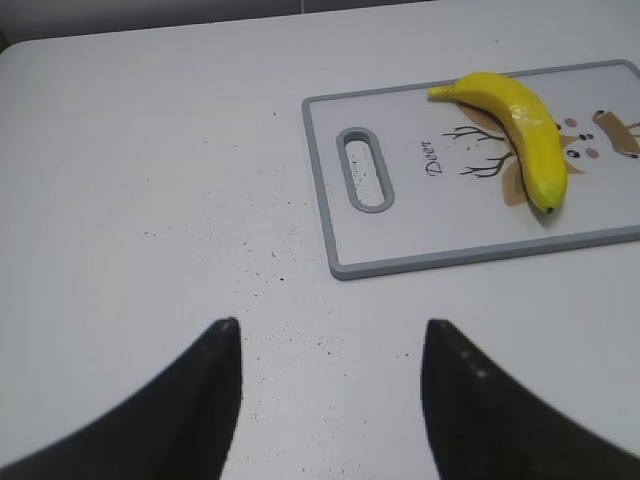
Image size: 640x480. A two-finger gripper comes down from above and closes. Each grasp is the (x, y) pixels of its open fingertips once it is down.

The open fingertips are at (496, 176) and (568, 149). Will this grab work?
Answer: Yes

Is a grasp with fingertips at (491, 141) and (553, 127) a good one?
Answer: Yes

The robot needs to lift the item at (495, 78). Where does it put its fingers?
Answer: [[484, 146], [560, 125]]

